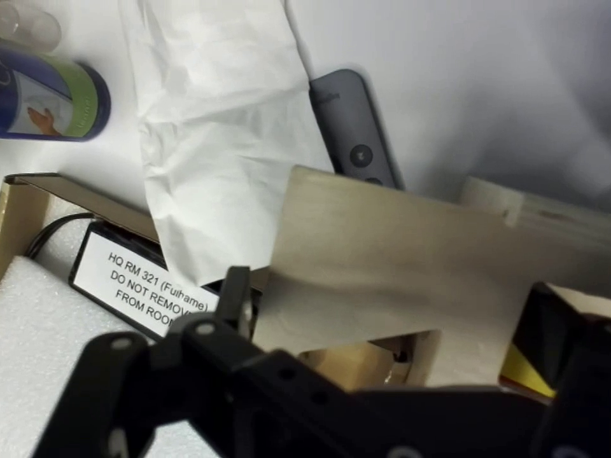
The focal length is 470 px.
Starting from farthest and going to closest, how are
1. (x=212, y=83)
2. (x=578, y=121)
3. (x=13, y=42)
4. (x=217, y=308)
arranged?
(x=13, y=42) → (x=212, y=83) → (x=578, y=121) → (x=217, y=308)

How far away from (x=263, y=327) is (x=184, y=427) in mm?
140

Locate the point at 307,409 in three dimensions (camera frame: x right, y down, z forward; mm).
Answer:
(0, 32, 81)

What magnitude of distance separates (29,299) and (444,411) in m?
0.273

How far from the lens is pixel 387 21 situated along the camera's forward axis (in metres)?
0.259

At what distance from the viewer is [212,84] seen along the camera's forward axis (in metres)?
0.273

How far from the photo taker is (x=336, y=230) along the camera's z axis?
0.145 meters

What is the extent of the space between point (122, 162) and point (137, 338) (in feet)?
0.713

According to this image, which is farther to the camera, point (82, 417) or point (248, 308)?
point (248, 308)

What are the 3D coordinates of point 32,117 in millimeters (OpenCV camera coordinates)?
(-145, -59, 243)

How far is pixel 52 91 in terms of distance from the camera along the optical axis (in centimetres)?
25.2

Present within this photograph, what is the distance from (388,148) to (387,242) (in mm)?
135

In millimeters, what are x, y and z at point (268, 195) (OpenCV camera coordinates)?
(-20, -18, 244)

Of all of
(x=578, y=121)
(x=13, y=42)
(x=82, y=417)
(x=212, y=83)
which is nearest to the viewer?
(x=82, y=417)

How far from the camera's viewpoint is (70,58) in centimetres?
29.7

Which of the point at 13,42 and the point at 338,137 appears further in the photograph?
the point at 13,42

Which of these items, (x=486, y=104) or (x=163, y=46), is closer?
(x=486, y=104)

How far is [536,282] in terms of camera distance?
140mm

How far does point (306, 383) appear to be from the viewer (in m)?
0.088

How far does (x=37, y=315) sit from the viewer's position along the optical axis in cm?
27.9

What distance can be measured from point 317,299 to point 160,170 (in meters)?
0.149

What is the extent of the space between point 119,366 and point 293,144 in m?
0.172

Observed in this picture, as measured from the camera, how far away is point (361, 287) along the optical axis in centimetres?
14.8
